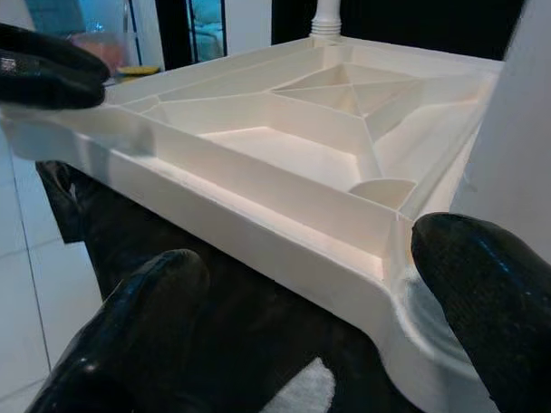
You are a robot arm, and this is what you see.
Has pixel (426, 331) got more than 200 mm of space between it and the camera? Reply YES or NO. NO
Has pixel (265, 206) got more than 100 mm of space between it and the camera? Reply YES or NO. YES
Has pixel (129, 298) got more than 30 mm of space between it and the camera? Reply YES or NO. YES
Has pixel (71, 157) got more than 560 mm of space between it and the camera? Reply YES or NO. NO
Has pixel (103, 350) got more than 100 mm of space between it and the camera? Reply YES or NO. NO
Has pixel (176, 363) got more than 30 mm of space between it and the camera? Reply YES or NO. YES
